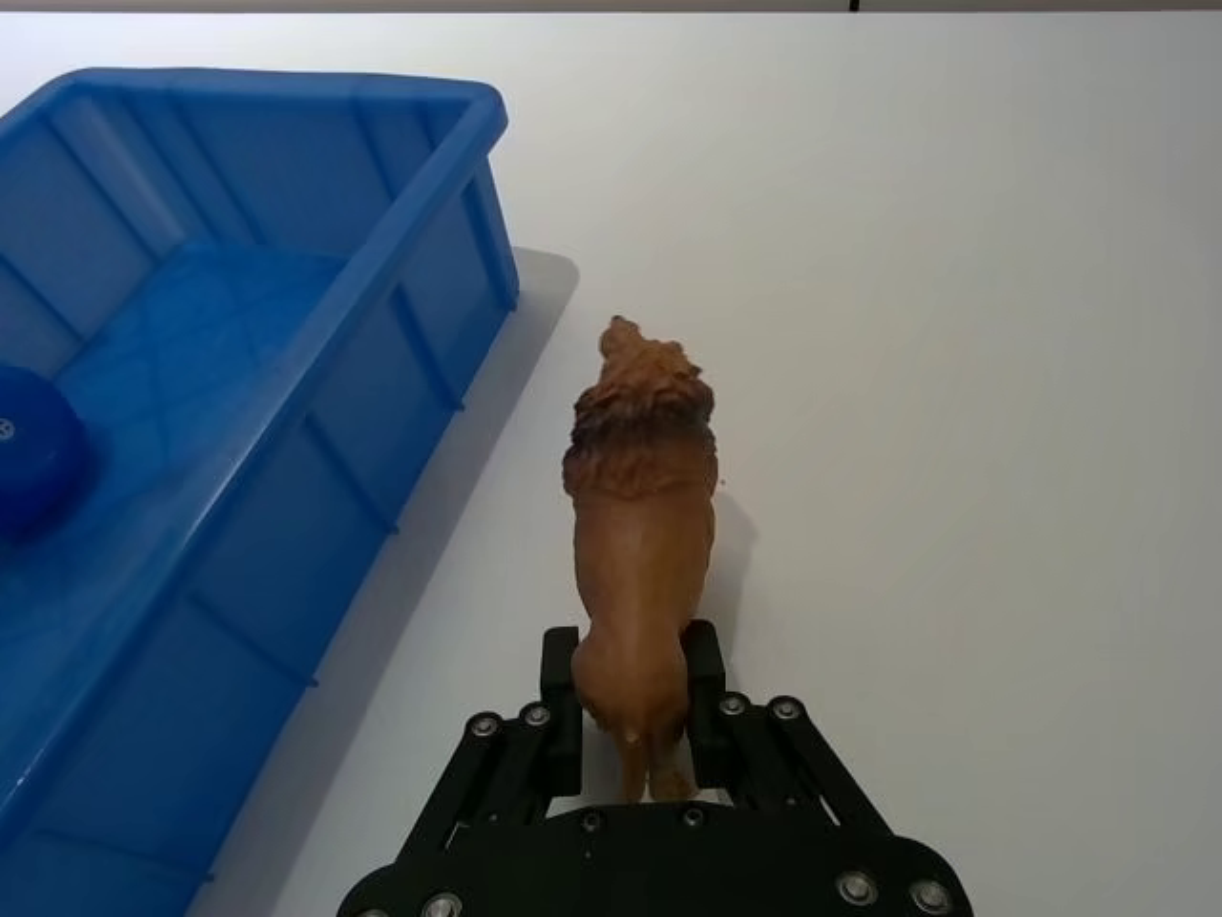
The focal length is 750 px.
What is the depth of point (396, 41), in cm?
40.1
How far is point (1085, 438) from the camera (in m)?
0.215
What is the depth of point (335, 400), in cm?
17.9
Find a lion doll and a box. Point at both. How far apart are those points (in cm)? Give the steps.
Lion doll: pixel (638, 518), depth ≈ 16.1 cm
Box: pixel (287, 86), depth ≈ 23.9 cm
Difference in the image plane ≈ 17.1 cm
Depth difference = 23.9 − 16.1 = 7.8 cm
Straight-line distance = √(difference in the image plane² + depth difference²) = √(17.1² + 7.8²) = 18.8 cm
